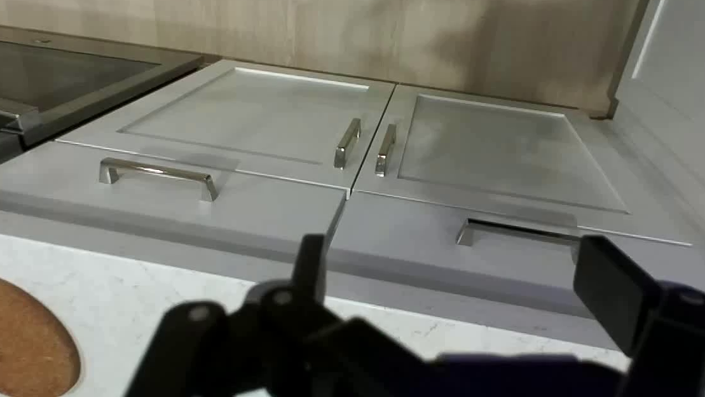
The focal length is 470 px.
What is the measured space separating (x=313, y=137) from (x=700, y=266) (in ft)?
1.875

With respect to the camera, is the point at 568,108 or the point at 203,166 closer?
the point at 203,166

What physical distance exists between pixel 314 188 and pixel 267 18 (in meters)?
0.742

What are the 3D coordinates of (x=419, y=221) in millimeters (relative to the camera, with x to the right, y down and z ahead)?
(83, 29, 569)

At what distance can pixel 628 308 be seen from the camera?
0.418 ft

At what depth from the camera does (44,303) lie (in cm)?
48.6

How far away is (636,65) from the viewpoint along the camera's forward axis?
3.289 ft

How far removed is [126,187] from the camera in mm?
588

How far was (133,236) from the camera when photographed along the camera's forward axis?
1.523 feet

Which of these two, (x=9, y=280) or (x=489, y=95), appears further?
(x=489, y=95)

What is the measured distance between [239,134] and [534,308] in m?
0.543

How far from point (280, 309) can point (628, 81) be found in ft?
3.796

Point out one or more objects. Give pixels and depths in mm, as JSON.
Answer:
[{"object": "mat", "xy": [9, 343], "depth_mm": 517}, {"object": "floor", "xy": [308, 14], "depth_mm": 1171}, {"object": "cabinets", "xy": [257, 110], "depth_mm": 905}]

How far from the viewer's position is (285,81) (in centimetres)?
111.6

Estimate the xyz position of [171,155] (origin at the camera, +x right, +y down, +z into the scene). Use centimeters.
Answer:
(-26.5, -6.3, 68.8)

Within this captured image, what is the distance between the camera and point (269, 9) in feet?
3.895

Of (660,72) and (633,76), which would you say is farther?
(633,76)

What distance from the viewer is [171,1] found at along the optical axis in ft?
4.043
